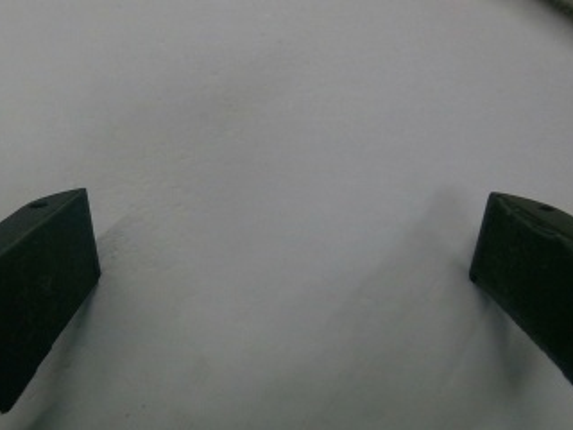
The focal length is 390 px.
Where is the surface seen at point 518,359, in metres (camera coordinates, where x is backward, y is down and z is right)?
(-0.095, 0.034, 0.054)

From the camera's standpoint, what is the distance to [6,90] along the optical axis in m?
0.113

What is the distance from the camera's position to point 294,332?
0.093m

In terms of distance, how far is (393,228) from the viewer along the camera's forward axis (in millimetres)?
106

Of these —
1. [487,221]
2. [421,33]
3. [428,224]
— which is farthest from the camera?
[421,33]

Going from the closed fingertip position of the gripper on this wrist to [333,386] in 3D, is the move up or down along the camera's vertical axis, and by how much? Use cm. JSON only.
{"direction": "down", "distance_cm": 3.7}

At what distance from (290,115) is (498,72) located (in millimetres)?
73

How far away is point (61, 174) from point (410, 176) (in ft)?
0.322

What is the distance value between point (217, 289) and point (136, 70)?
0.075m

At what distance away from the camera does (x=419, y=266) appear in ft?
0.335

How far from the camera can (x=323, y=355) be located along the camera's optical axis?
0.091m

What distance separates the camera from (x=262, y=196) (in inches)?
4.19

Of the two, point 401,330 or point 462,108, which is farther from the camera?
point 462,108

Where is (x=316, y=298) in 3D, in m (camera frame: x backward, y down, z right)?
(-0.096, 0.020, 0.007)

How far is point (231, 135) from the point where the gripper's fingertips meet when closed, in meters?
0.031

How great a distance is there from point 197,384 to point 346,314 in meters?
0.038

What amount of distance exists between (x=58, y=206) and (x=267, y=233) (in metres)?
0.050

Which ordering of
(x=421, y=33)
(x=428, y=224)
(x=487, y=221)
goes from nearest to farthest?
(x=487, y=221), (x=428, y=224), (x=421, y=33)

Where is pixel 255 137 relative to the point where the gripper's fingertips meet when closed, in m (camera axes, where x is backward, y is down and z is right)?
(-0.002, -0.025, -0.011)

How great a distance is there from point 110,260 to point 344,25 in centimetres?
10.8

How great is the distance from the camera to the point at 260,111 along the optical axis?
118mm

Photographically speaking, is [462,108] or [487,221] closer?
[487,221]

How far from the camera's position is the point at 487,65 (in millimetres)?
134

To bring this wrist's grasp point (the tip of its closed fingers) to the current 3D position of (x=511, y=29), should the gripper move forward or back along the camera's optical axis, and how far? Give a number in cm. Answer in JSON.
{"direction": "forward", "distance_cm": 3.0}

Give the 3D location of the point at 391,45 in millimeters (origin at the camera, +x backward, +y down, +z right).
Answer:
(-134, -57, 35)

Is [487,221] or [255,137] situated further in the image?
[255,137]

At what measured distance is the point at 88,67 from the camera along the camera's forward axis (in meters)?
0.119
